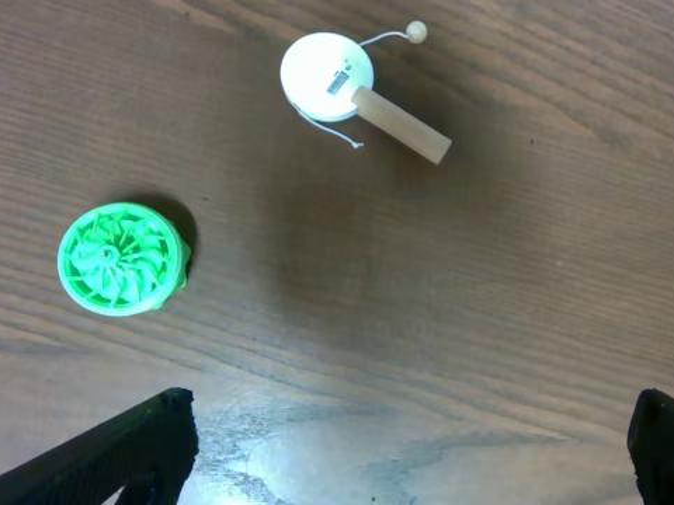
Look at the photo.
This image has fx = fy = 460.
Input: If you cut out the white round drum toy and the ribbed green plastic disc and pasted them in a row keeping their left-to-right order, which would be leftmost, the white round drum toy or the ribbed green plastic disc?
Output: The ribbed green plastic disc
Input: After a left-right flip of the picture, where would the white round drum toy sit relative to the ribbed green plastic disc: right or left?
Output: Left
